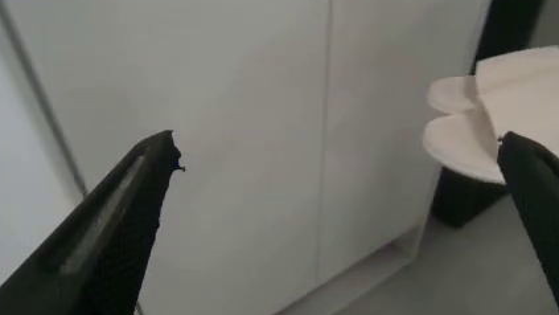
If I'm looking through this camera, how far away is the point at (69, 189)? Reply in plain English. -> That's 28.9 cm.
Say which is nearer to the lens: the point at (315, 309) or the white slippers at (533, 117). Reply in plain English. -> The white slippers at (533, 117) is nearer the lens.
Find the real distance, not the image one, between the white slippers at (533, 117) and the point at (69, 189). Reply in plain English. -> roughly 28.1 cm
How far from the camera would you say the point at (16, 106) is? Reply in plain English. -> The camera is 24.4 cm from the point at (16, 106).
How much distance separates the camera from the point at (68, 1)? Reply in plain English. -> 23.5 cm or so.
